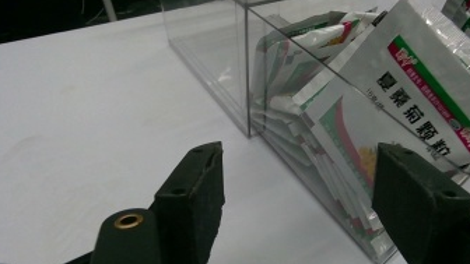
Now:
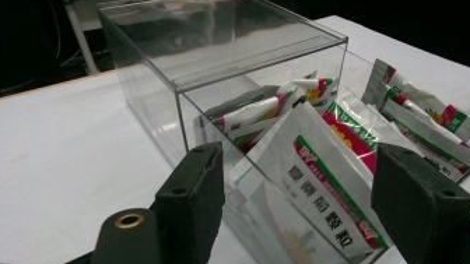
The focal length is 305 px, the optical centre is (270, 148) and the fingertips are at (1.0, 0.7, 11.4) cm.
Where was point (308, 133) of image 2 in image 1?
[409, 32]
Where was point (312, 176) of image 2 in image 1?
[408, 82]
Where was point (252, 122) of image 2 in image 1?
[318, 47]
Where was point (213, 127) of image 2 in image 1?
[277, 51]
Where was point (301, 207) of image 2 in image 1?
[392, 113]
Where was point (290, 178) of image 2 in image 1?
[378, 87]
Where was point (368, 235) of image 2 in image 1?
out of view
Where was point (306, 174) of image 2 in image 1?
[400, 81]
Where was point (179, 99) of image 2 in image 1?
[248, 15]
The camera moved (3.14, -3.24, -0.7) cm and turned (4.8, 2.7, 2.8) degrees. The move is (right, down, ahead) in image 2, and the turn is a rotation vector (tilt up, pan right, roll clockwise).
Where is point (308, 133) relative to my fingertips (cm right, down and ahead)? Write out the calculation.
Same point in image 1: (409, 32)
Lens distortion: small
Without the rotation = (409, 32) rotated by (-4.8, -2.7, -2.8) degrees = (383, 56)
Parallax in y = 56 - 133 = -77 px
Pixels from centre = 56 - 148 = -92 px
Depth = (focal length * move down - pixels from centre * move ahead) / parallax = (305 * (-3.24) - (-92) * (-0.7)) / (-77) = (-988.2 - 64.4) / (-77) = -1052.6 / (-77) = 13.7 cm
Right of the camera = (x - centre x) * depth / focal length = (308 - 270) * 13.7 / 305 = 1.7 cm
Down from the camera = (y - centre y) * depth / focal length = (133 - 148) * 13.7 / 305 = -0.7 cm
Offset = (right, down, depth) - fingertips = (1.7, -0.7, 13.7) - (1.0, 0.7, 11.4) = (0.7, -1.4, 2.3) cm
If I closed now, would that point be between the fingertips? no
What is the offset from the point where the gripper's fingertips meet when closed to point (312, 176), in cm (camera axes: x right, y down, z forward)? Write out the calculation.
Same point in image 1: (408, 82)
Lens distortion: small
Without the rotation = (408, 82) rotated by (-4.8, -2.7, -2.8) degrees = (386, 103)
Parallax in x = 386 - 312 = 74 px
Pixels from centre = 386 - 270 = 116 px
Depth = (focal length * move right - pixels from centre * move ahead) / parallax = (305 * 3.14 - 116 * (-0.7)) / 74 = (957.7 - (-81.2)) / 74 = 1038.9 / 74 = 14.0 cm
Right of the camera = (x - centre x) * depth / focal length = (312 - 270) * 14.0 / 305 = 1.9 cm
Down from the camera = (y - centre y) * depth / focal length = (176 - 148) * 14.0 / 305 = 1.3 cm
Offset = (right, down, depth) - fingertips = (1.9, 1.3, 14.0) - (1.0, 0.7, 11.4) = (0.9, 0.6, 2.6) cm
If I closed now, would that point be between the fingertips? no
